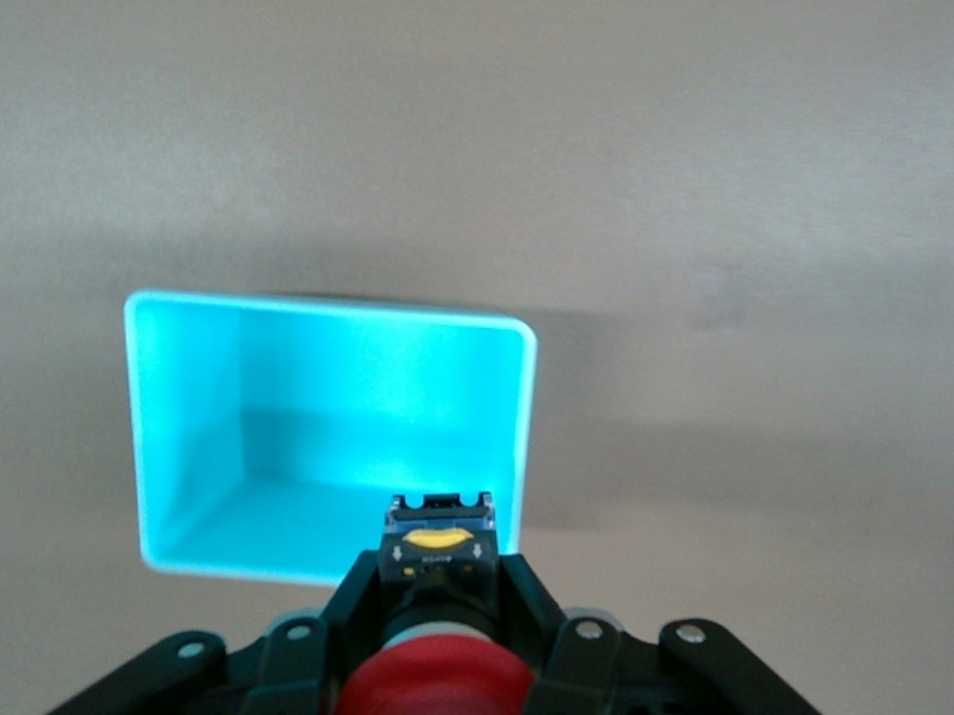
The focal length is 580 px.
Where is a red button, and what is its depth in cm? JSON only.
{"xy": [437, 678], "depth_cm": 10.2}
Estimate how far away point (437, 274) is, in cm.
26.6
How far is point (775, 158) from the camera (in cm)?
24.9
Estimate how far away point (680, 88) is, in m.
0.244
